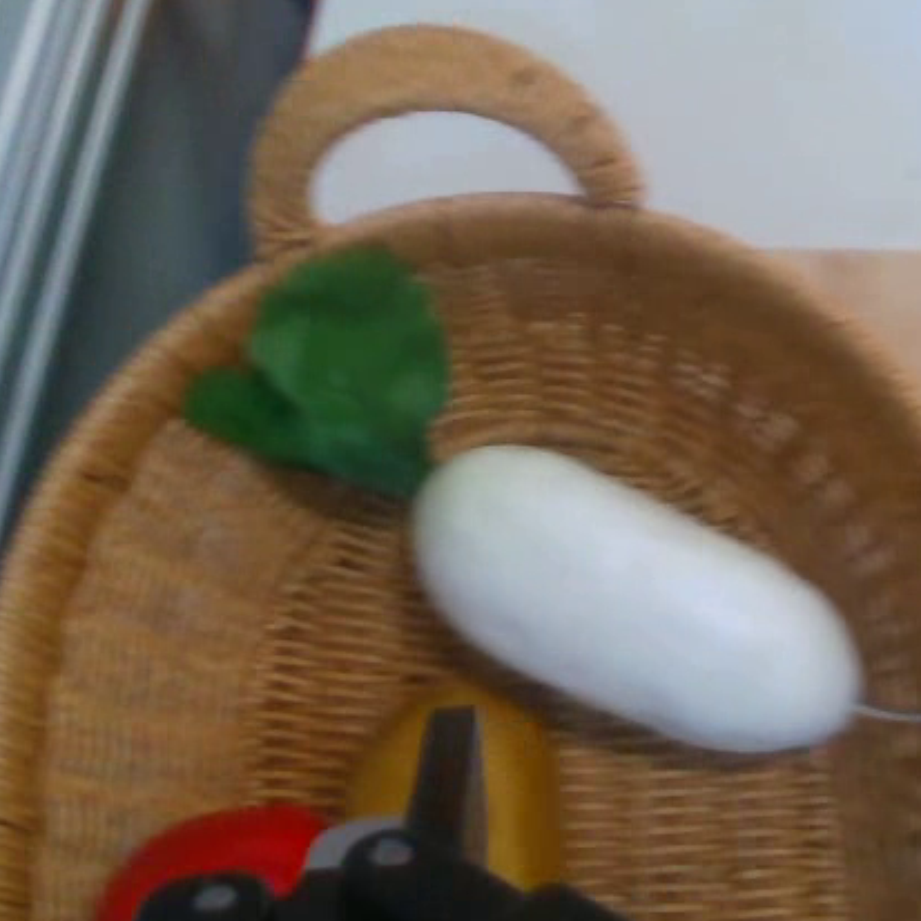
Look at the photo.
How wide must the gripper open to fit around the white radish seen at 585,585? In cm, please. Just about 5.6 centimeters.
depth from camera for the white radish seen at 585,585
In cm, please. Around 34.7 centimeters.
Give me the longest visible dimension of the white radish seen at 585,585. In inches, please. About 5.1 inches, I think.
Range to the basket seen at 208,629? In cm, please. Depth: 41.2 centimeters.
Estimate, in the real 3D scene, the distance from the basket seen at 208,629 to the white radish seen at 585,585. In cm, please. Straight line: 13.0 centimeters.
